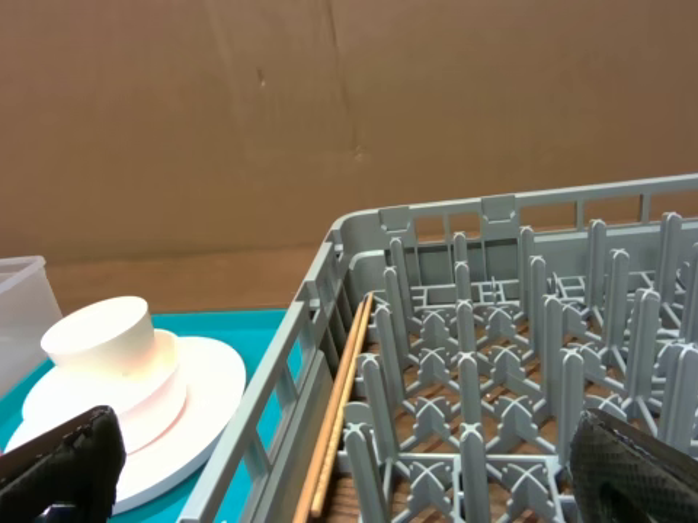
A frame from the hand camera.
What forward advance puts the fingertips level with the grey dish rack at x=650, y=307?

166 mm.

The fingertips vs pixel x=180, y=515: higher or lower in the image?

Higher.

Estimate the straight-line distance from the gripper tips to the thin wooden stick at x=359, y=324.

330 mm.

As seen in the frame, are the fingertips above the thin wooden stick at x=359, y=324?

No.

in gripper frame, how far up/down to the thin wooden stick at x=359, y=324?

Down by 158 mm.

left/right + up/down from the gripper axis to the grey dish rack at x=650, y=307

Right by 177 mm, then down by 68 mm.

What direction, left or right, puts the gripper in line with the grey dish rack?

Right.

